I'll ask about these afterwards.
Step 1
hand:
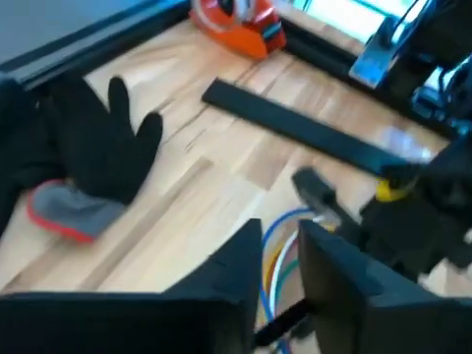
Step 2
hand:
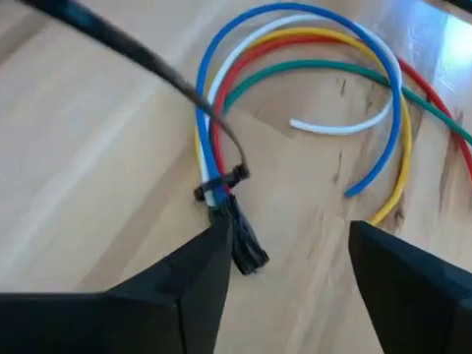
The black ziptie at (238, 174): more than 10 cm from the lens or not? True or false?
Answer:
True.
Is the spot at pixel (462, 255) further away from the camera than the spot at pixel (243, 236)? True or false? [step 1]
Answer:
True.
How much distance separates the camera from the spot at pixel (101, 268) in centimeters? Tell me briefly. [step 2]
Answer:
Looking through the camera, the spot at pixel (101, 268) is about 14.1 cm away.
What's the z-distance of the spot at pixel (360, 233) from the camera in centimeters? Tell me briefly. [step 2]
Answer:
Along the camera's viewing axis, the spot at pixel (360, 233) is 9.3 cm out.
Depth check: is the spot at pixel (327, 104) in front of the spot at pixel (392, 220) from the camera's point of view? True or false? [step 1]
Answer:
False.
